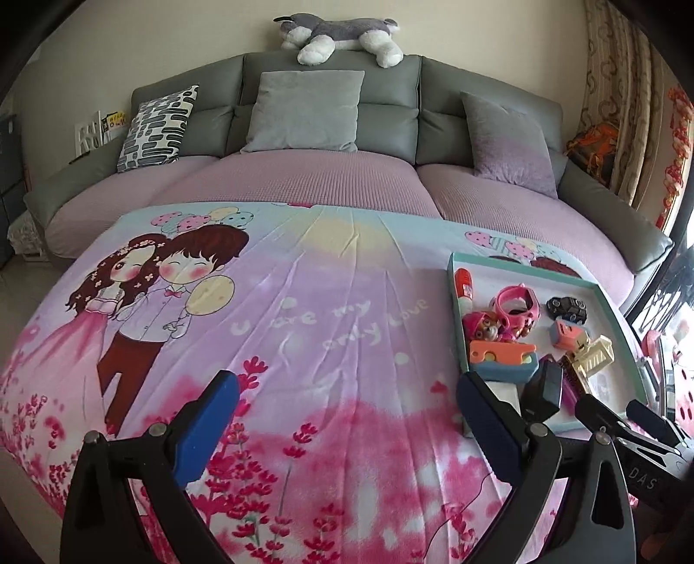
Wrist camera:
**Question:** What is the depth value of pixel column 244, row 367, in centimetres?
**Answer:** 22.5 centimetres

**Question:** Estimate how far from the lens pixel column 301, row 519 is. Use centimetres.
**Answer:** 13.2 centimetres

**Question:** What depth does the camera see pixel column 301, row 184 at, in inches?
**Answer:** 22.1 inches

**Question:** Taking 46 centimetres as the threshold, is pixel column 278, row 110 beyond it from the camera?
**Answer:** Yep

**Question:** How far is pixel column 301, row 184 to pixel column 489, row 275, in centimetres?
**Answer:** 43.9 centimetres

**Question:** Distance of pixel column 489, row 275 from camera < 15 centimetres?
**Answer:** Nope

